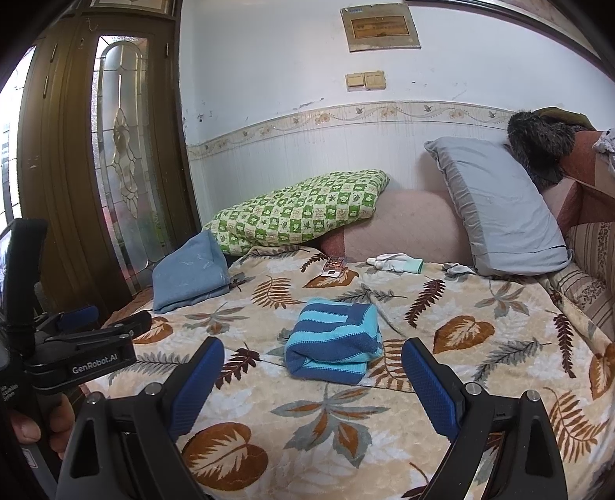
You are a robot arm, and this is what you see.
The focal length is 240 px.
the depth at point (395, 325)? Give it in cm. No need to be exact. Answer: Roughly 47 cm.
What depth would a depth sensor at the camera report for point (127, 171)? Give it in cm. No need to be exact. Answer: Roughly 92 cm.
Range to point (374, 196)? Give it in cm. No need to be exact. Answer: Roughly 72 cm.
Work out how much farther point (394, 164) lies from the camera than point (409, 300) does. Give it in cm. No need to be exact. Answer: Roughly 40 cm.
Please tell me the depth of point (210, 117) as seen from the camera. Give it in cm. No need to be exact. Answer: Roughly 120 cm.
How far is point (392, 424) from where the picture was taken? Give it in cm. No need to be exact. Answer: Roughly 26 cm.
